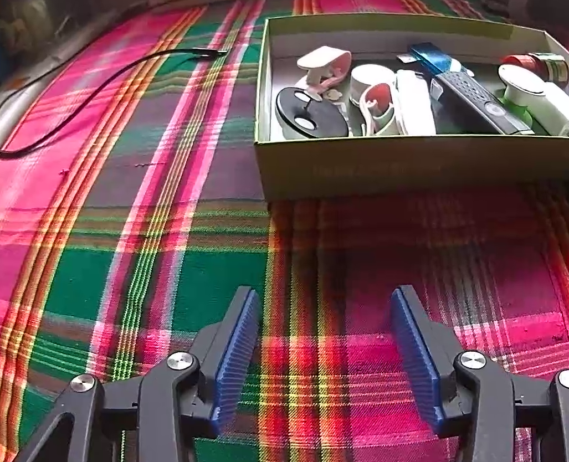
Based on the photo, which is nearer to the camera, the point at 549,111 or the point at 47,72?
the point at 549,111

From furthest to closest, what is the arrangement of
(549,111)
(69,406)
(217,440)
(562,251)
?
1. (549,111)
2. (562,251)
3. (217,440)
4. (69,406)

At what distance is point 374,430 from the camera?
3.83 inches

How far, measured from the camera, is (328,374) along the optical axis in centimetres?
11.1

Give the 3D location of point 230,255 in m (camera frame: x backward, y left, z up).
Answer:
(-0.143, 0.023, -0.010)

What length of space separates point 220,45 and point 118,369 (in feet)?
0.857

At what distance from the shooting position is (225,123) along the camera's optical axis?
0.195 meters

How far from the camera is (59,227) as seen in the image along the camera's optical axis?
163mm

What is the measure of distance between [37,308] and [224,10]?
1.185 feet

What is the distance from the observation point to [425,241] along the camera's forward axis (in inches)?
5.36

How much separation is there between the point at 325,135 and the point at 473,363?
11.6 centimetres

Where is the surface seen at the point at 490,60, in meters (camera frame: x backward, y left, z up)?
(-0.216, -0.166, 0.139)

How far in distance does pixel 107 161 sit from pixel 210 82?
0.092 metres

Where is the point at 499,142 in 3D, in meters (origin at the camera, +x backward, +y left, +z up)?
(-0.121, -0.091, 0.037)

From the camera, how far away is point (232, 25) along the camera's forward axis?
29.5 centimetres

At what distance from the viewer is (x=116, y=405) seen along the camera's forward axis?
2.67 inches

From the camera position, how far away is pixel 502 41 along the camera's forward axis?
20.5 cm

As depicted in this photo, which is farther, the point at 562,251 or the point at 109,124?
the point at 109,124

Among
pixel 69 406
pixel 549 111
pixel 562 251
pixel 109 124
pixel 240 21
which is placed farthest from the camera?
pixel 240 21

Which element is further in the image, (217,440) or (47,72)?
(47,72)

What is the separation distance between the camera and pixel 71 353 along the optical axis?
122 millimetres

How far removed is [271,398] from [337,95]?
172 mm
